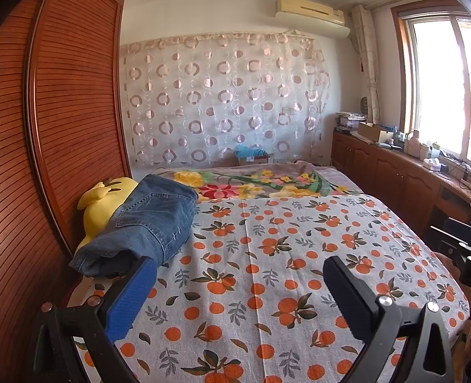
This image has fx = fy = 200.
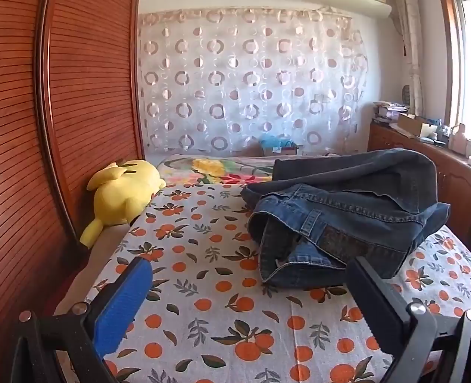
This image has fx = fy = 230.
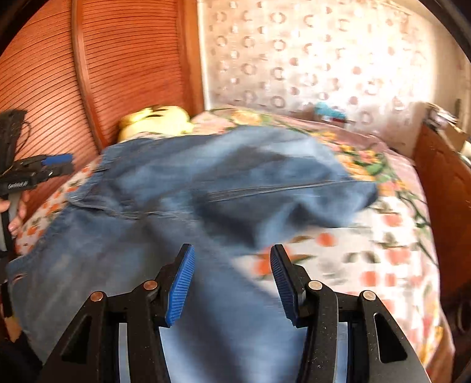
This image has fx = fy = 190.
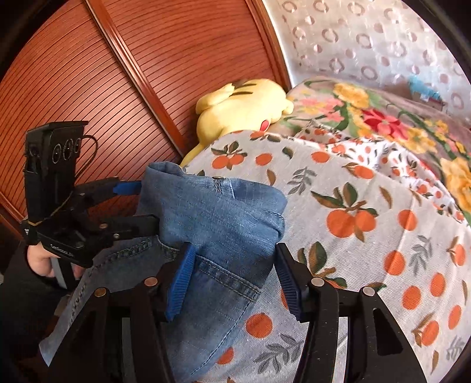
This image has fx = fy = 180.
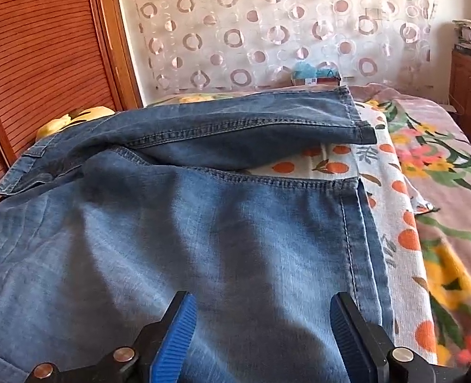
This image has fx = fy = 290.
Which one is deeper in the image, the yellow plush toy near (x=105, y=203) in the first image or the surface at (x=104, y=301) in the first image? yellow plush toy near (x=105, y=203) in the first image
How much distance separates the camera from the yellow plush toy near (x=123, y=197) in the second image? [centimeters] 72.5
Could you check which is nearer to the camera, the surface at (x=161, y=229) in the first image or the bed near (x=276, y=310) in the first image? bed near (x=276, y=310) in the first image
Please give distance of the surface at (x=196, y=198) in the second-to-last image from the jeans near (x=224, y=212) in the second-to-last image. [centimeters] 2.5
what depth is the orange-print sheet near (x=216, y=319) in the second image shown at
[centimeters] 24.1
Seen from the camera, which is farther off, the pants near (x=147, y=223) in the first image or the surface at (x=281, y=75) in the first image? surface at (x=281, y=75) in the first image
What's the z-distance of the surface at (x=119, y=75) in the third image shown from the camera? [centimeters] 68.7
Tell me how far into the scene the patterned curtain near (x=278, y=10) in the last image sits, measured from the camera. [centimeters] 176.6
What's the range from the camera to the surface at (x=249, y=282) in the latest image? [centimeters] 16.1
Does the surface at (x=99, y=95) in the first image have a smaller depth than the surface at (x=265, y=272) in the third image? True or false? False.
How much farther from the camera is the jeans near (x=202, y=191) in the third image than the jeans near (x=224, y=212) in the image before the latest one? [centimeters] 9.2
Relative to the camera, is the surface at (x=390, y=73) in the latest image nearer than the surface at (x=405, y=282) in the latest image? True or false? False.
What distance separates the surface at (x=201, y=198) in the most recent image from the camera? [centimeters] 23.6
